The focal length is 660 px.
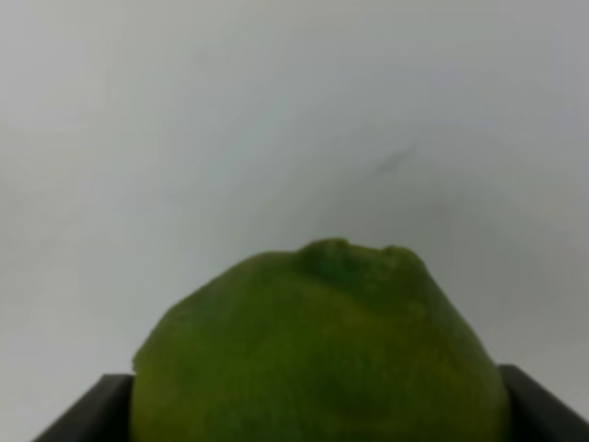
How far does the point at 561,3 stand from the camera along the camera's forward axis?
17.7 centimetres

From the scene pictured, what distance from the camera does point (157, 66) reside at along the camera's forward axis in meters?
0.181

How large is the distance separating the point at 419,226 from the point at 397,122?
0.099 feet

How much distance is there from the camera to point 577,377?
19.5 cm

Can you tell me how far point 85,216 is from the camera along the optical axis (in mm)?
189

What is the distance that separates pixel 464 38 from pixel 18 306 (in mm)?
147

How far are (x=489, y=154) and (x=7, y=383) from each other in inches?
6.14

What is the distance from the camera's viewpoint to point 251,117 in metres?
0.183

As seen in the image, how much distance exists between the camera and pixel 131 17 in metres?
0.179

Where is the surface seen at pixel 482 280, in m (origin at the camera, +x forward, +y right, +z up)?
(0.191, 0.054, -0.017)

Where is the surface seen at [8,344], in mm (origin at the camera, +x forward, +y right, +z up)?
(196, -85, -37)

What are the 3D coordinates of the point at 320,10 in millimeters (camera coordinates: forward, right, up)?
(178, 7, 56)

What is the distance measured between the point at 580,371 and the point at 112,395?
0.471 feet

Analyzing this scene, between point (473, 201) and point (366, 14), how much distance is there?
0.193ft

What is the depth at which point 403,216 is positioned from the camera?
18.8 cm

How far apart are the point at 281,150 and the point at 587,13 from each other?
0.088 meters

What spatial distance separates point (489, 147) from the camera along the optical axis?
18.4 cm

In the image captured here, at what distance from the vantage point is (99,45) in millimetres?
180
